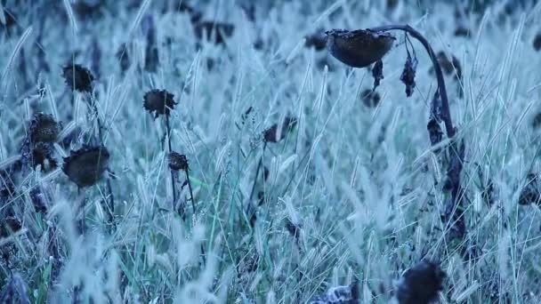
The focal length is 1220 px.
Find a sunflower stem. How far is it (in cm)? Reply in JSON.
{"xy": [107, 181], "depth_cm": 353.7}
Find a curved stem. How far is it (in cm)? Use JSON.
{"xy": [436, 68], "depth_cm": 330.3}
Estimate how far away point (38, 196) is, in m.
3.310
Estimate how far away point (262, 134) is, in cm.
371.4
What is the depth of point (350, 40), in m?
3.094
